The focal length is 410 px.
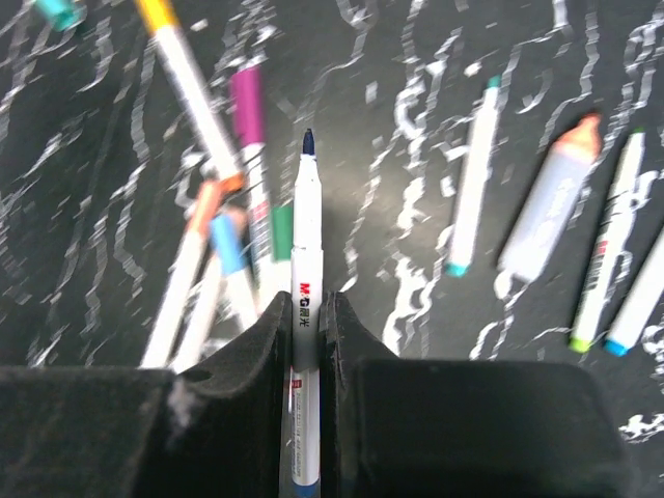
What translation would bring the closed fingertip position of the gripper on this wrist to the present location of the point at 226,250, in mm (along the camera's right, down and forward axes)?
(-48, -18, 66)

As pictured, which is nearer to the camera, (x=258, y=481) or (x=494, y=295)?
(x=258, y=481)

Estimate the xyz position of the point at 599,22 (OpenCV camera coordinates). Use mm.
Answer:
(151, -131, 230)

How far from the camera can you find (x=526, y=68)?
23.1cm

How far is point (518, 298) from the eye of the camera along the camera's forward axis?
242 mm

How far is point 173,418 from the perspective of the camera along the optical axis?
0.108 ft

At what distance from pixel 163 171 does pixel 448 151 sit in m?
0.163

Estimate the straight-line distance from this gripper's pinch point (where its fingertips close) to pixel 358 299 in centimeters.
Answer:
9.4

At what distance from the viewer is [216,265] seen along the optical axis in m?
0.227

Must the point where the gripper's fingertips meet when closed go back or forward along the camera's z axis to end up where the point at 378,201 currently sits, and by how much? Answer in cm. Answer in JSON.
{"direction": "forward", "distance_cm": 8.6}

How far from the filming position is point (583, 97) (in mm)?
233

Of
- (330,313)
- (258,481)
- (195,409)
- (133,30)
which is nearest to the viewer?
(195,409)

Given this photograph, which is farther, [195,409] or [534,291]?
[534,291]

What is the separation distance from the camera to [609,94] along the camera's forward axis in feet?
0.765

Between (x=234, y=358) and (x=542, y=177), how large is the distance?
0.689ft

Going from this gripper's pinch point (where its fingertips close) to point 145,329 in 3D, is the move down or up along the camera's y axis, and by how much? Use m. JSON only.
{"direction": "down", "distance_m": 0.028}

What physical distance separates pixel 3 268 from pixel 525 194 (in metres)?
0.306

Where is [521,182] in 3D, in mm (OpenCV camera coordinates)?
(110, -41, 236)

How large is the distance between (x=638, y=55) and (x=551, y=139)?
0.068m

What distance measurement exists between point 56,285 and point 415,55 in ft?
0.804

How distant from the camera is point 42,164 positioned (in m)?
0.229

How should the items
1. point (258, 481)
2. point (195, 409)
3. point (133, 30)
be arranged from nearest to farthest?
point (195, 409), point (258, 481), point (133, 30)

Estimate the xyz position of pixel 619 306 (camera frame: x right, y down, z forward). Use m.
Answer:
(0.173, 0.032, 0.244)

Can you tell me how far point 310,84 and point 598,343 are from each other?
23.0 cm

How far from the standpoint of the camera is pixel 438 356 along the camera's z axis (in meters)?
0.244

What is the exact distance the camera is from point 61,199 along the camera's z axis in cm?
23.1

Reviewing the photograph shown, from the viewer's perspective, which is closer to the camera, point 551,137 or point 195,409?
point 195,409
